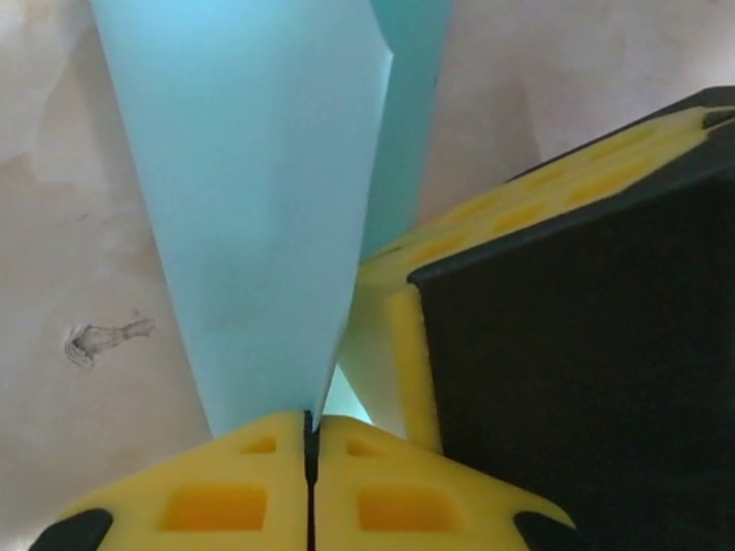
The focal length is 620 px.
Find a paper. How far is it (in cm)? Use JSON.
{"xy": [249, 57], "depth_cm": 10.0}
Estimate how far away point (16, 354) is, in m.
0.095
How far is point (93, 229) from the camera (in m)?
0.097
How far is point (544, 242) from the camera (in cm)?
6.0
